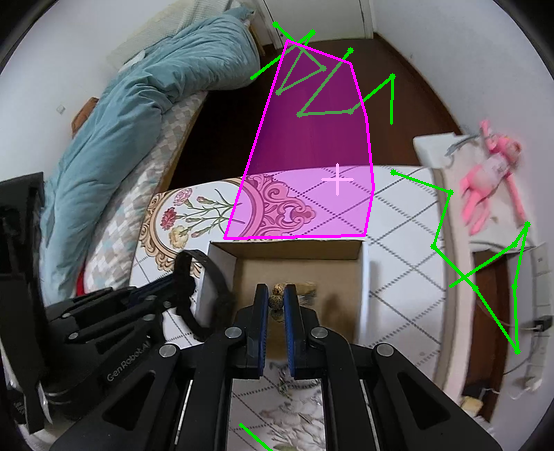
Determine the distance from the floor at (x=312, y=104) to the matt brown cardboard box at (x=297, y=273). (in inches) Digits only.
41.5
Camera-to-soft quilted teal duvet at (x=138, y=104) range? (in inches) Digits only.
15.4
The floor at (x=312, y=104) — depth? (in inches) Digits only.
38.7
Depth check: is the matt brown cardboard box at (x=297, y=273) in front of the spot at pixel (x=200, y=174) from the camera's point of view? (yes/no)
yes
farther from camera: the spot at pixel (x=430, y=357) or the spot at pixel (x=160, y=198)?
spot at pixel (x=160, y=198)
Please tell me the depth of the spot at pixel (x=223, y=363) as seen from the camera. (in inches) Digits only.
2.4
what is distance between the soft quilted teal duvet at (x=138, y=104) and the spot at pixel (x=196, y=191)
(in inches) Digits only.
13.0
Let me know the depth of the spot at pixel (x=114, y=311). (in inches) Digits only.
5.0
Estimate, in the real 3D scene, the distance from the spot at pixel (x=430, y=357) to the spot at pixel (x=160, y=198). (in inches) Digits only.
22.0
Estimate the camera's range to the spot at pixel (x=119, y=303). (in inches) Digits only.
5.2
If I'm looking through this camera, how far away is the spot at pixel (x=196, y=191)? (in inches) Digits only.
15.1
